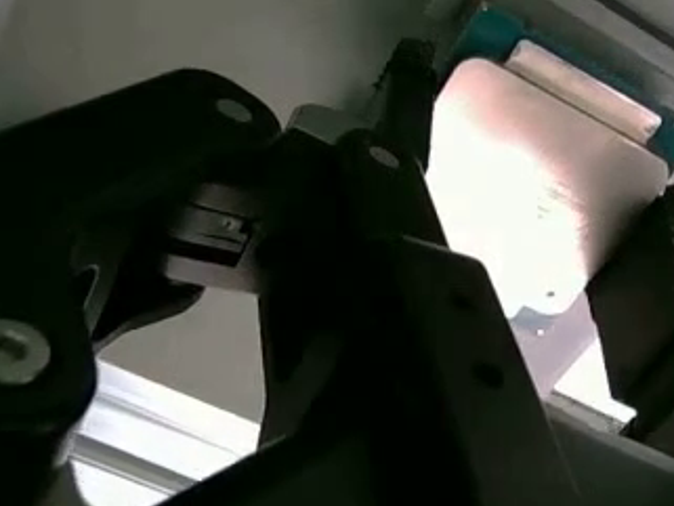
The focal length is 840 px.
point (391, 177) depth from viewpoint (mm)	106
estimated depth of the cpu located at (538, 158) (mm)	139
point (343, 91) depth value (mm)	166
